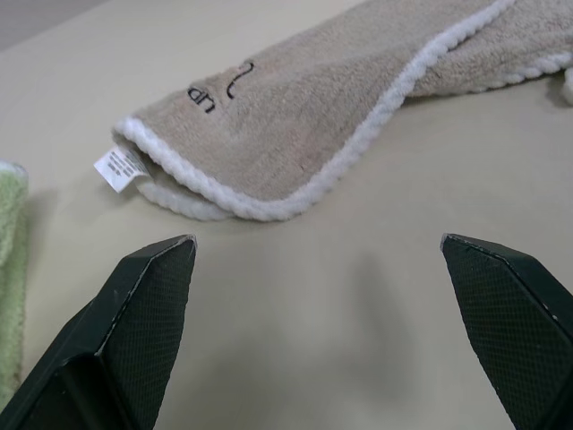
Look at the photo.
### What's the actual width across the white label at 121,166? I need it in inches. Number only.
0.8

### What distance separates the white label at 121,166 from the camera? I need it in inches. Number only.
7.3

